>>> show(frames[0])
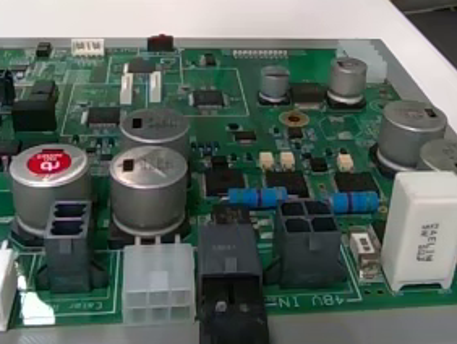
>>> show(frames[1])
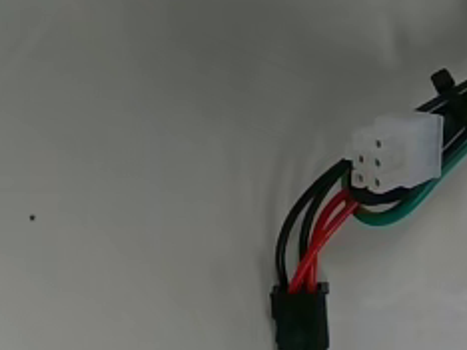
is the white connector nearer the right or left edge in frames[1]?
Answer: right
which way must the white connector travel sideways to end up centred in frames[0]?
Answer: right
